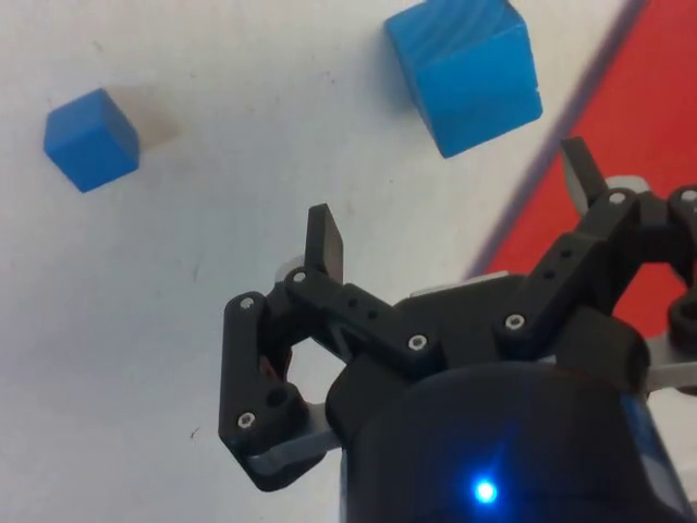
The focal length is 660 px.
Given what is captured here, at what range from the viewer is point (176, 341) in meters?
0.44

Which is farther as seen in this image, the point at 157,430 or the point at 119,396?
the point at 157,430

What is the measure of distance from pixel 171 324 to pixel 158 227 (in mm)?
82

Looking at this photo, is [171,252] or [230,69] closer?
[230,69]

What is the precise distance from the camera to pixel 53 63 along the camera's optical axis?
29.2 centimetres

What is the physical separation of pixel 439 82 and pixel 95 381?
1.021 ft

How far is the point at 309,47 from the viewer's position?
30.8 cm

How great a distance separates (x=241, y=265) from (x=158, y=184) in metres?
0.07

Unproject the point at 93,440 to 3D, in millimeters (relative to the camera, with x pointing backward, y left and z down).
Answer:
(-497, 192, 125)

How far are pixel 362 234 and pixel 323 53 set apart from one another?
119 mm

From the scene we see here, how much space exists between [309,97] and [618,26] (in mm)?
156

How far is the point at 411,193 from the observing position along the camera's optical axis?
382mm

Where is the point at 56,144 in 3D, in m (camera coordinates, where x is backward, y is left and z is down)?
(-0.286, 0.126, -0.055)

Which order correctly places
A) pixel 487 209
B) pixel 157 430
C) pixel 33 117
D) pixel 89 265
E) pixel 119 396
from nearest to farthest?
1. pixel 33 117
2. pixel 89 265
3. pixel 487 209
4. pixel 119 396
5. pixel 157 430

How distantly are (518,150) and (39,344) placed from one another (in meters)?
0.31

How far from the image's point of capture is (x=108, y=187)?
34.2cm

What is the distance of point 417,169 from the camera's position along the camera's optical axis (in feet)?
1.22

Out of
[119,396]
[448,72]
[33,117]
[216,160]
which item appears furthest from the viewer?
[119,396]

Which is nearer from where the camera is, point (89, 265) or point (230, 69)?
point (230, 69)

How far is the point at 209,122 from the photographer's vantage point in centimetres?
32.6

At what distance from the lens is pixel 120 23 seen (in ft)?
0.93

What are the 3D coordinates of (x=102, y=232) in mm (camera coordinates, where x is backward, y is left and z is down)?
(-362, 134, -22)

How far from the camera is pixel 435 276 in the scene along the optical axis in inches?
17.21
